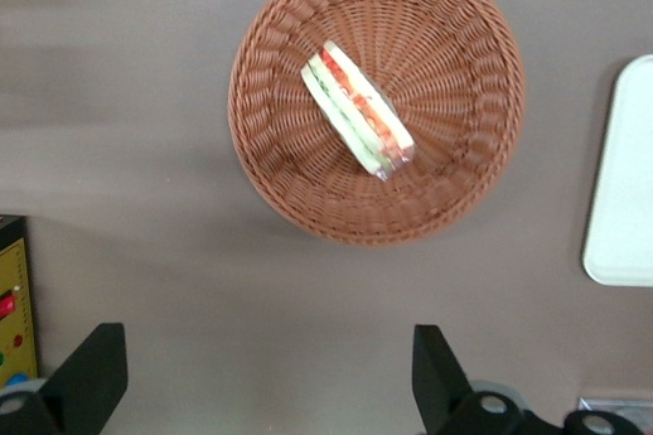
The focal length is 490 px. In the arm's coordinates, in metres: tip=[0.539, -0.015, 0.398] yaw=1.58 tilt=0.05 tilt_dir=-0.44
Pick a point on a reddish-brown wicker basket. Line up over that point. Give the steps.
Reddish-brown wicker basket: at (416, 24)
Spot straight below the gripper: (304, 149)
Offset right in the image ≈ 0.118 m
Offset up in the image ≈ 0.131 m
Image right, in the arm's axes = (cos(yaw), sin(yaw)) = (cos(1.58), sin(1.58)) = (-0.009, 1.000)
Image up, in the arm's axes = (-sin(yaw), cos(yaw)) = (-1.000, -0.009)
Move = offset right · image right + offset up · image up = 0.118 · (-0.009, 1.000) + 0.131 · (-1.000, -0.009) = (-0.132, 0.117) m
Target = tip + move = (0.539, -0.015) + (-0.132, 0.117) = (0.407, 0.102) m
Distance to move = √((-0.132)² + 0.117²) = 0.176 m
Lined up before the move (within 0.02 m)? 0.176 ≥ 0.02, so no
